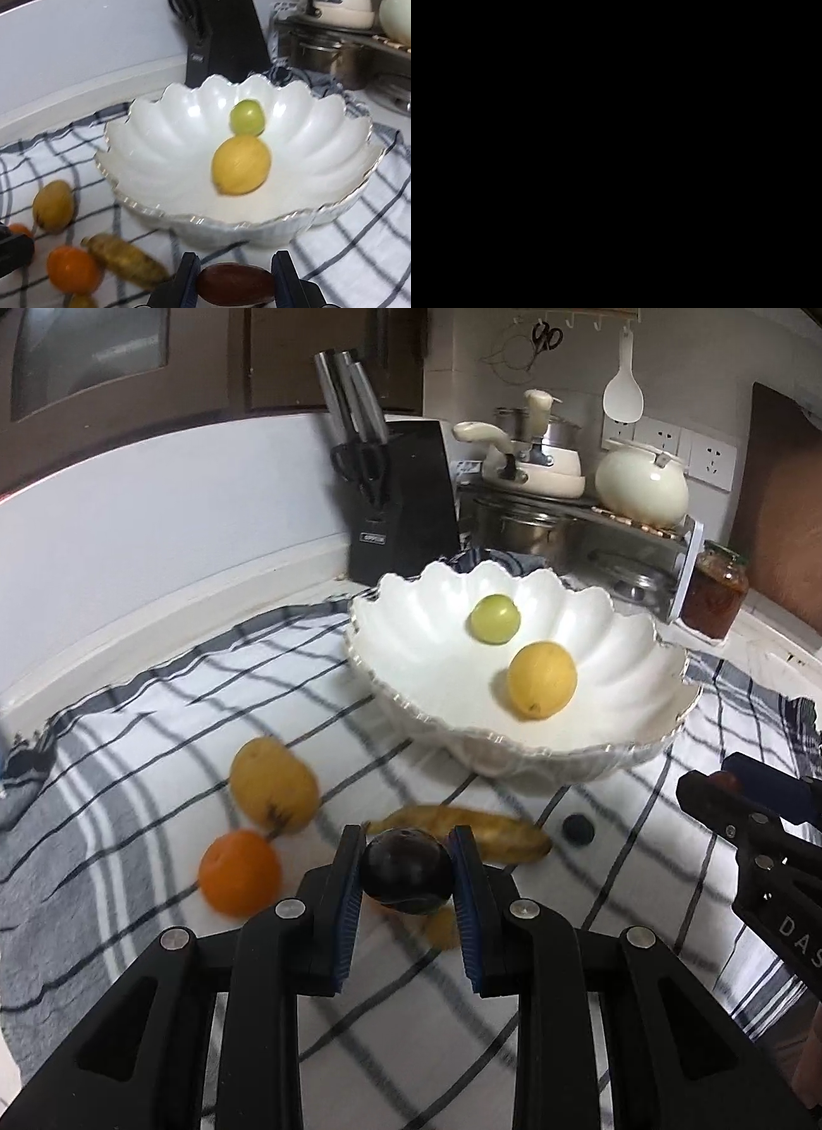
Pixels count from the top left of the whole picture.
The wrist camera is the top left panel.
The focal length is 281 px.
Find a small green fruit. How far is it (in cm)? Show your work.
Location: (247, 118)
Opposite edges: (229, 118), (265, 118)
Size in pixels = 265 - 229 = 36 px
Real size: about 4.6 cm
Depth = focal length * real size / size in pixels = 281 * 4.6 / 36 = 35.9 cm
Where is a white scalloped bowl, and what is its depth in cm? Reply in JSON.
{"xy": [322, 128], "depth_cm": 33.6}
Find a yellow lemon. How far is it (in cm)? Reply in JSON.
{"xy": [241, 165], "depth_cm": 25.1}
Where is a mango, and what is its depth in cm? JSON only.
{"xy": [53, 205], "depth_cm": 23.7}
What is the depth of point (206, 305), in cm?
19.8
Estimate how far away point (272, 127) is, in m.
0.372
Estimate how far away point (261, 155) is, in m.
0.257
